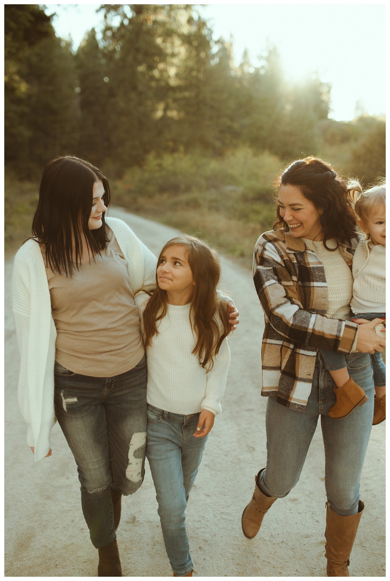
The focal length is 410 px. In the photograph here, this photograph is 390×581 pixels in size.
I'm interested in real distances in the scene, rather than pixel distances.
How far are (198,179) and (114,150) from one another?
16270 mm

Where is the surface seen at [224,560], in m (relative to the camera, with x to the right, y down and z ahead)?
(0.16, 1.52, 2.32)

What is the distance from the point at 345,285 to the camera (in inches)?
80.2

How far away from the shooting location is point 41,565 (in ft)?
7.50

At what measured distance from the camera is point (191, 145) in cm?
3353

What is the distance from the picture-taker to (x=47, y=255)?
1.97 meters

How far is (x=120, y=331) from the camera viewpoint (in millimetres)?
2068

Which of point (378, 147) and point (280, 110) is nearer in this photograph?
point (378, 147)

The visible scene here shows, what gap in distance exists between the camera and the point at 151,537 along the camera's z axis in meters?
2.48

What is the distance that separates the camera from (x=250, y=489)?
2.89 metres

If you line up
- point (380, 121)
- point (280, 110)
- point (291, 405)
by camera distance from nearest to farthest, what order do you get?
1. point (291, 405)
2. point (380, 121)
3. point (280, 110)

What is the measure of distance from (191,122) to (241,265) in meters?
26.9

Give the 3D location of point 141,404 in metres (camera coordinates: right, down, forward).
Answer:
(-0.28, 0.60, 2.14)

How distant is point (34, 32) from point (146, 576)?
12.8 metres

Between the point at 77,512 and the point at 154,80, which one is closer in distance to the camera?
the point at 77,512

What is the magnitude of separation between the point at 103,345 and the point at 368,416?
4.38ft

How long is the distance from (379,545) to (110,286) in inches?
84.2

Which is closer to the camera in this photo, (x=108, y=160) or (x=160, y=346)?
(x=160, y=346)

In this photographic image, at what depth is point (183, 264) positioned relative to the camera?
212 cm

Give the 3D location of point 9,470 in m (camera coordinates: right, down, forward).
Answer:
(-1.41, 1.37, 3.13)

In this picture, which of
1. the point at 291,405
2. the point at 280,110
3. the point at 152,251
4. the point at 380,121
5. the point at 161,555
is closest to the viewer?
the point at 291,405

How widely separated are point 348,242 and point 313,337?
58 cm

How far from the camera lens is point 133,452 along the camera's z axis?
2129 millimetres
